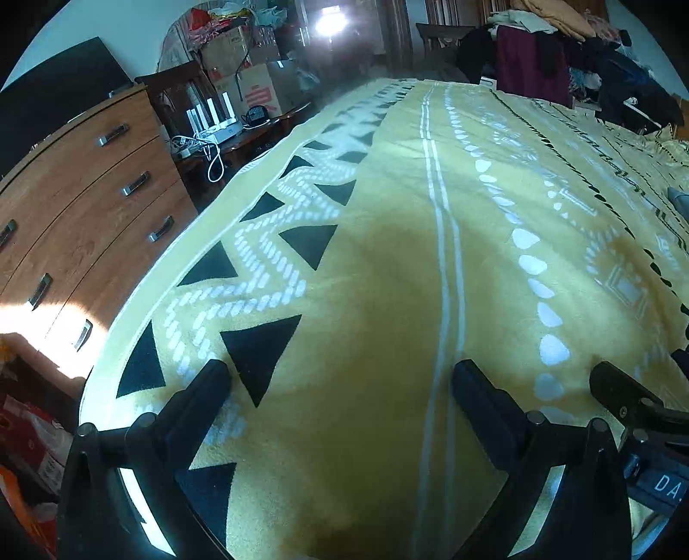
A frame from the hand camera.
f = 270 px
the yellow patterned blanket seen at x=388, y=280 observed depth: 0.14 m
the spot at pixel x=333, y=163 distance from viewpoint: 0.26 m
the spot at pixel x=355, y=353 vs the spot at pixel x=524, y=219 nearer: the spot at pixel x=355, y=353
farther-by the spot at pixel x=467, y=116 vs the spot at pixel x=504, y=315: 0.27 m
range to the spot at pixel x=219, y=159: 0.88 m
estimated depth of the spot at pixel x=135, y=210: 0.57 m
